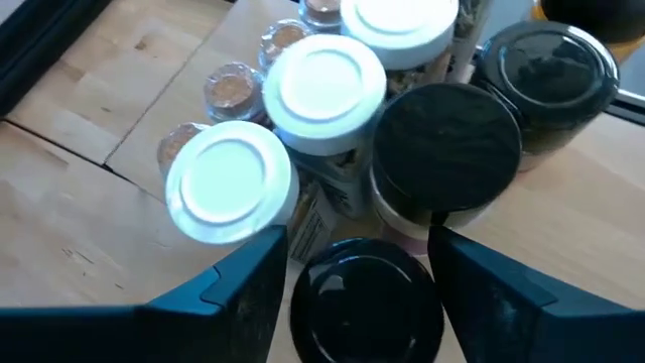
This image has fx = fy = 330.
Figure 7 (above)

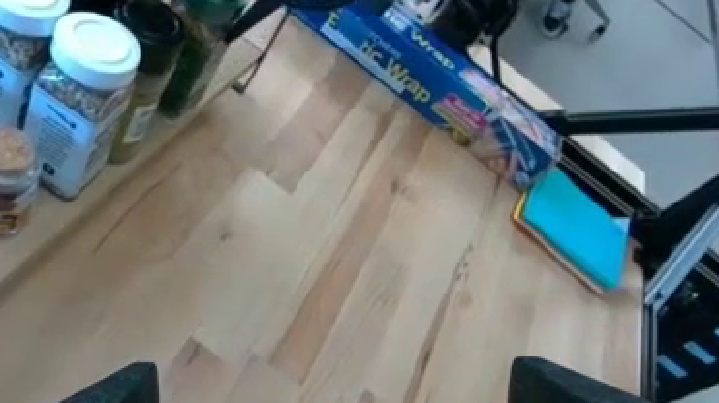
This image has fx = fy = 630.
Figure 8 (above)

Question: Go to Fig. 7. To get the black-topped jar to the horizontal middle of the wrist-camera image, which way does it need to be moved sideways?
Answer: left

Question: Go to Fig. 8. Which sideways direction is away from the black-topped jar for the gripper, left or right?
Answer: right

